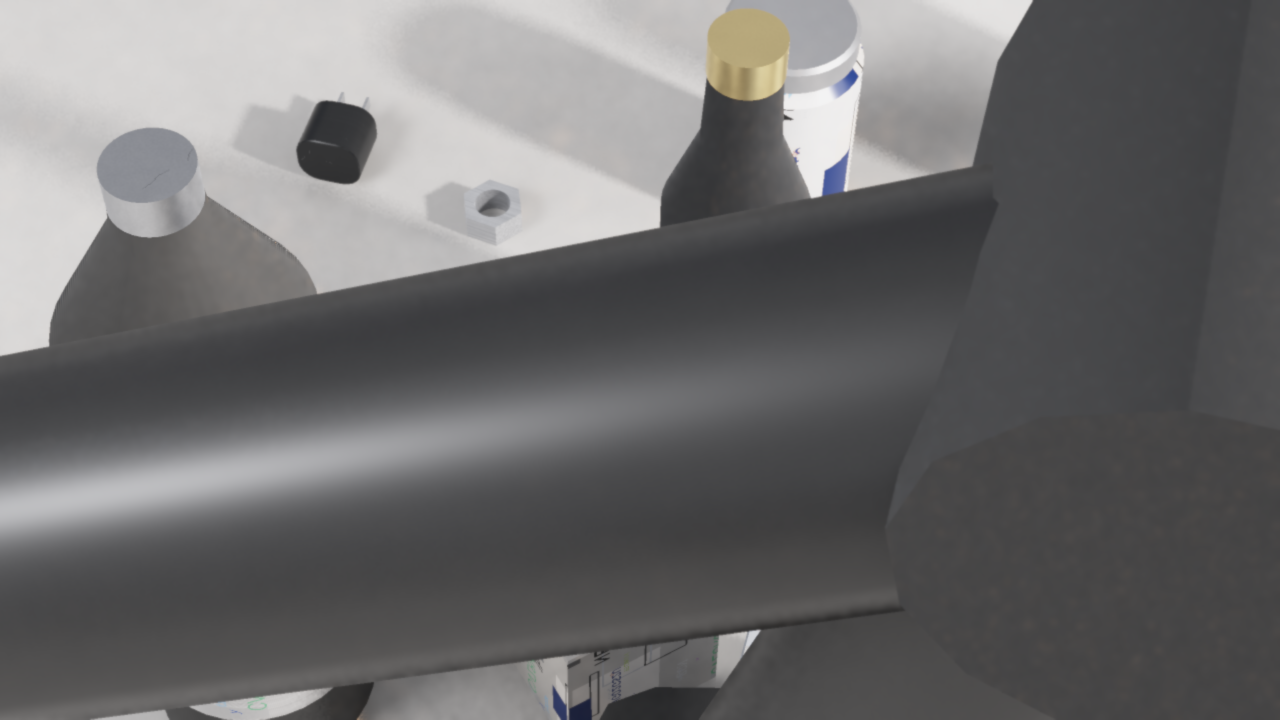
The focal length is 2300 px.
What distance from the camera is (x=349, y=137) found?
1.074m

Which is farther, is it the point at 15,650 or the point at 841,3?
the point at 841,3

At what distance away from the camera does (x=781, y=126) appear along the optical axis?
863 mm

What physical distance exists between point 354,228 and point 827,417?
0.687 metres

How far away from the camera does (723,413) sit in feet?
1.382

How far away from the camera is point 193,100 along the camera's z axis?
1123 millimetres

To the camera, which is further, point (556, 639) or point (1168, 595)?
point (556, 639)

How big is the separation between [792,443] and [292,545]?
0.340 feet

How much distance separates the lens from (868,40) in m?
1.154

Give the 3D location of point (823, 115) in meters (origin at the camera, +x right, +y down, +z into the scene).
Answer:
(0.080, -0.107, 1.008)

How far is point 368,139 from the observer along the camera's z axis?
1.085 m

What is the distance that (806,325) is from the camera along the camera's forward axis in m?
0.418

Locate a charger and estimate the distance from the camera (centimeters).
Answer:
[337,141], 107.1 centimeters

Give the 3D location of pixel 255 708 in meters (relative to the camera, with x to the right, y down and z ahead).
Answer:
(-0.146, 0.132, 0.873)

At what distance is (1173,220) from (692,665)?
21.96 inches

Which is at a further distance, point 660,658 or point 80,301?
point 660,658

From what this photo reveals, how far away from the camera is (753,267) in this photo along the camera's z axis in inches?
16.92
